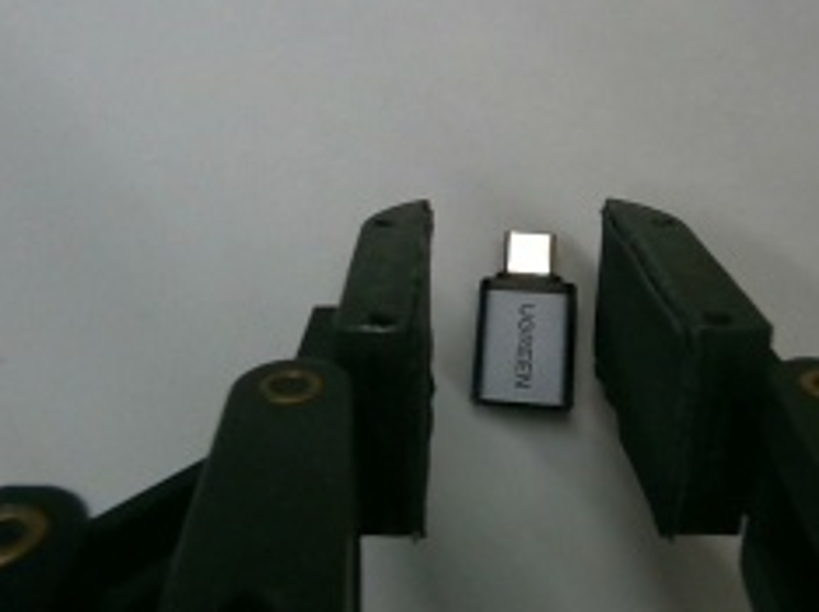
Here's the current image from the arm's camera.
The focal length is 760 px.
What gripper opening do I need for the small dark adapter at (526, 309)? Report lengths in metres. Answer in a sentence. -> Side to side, the width of the small dark adapter at (526, 309) is about 0.013 metres.
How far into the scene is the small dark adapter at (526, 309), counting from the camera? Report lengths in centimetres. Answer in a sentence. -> From where the picture was taken, the small dark adapter at (526, 309) is about 11.2 centimetres away.
